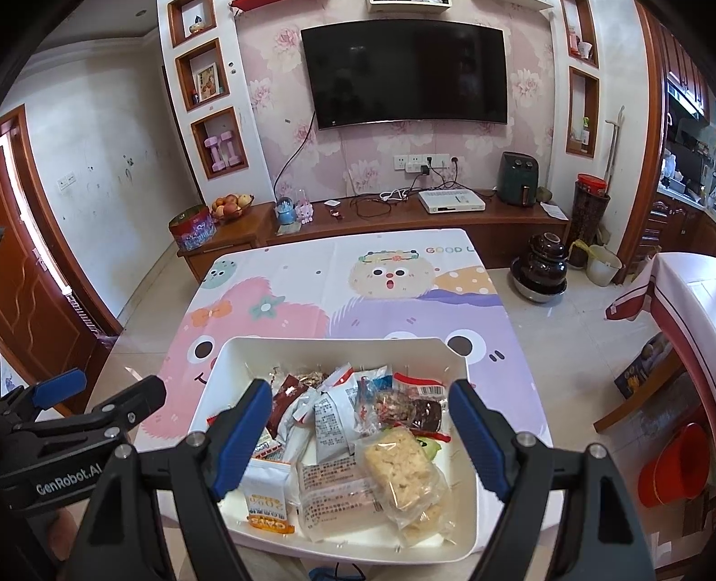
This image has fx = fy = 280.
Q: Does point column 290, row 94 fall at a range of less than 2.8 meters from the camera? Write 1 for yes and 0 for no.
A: 1
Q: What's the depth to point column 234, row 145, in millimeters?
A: Around 1339 millimeters.
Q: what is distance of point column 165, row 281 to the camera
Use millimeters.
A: Its depth is about 2002 millimeters.
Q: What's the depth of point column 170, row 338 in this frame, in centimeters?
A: Roughly 146.1 centimeters from the viewpoint.
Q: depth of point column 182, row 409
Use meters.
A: It's about 0.368 meters away.
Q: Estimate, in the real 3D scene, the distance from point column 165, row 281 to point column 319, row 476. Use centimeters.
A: Somewhere around 242.1 centimeters.
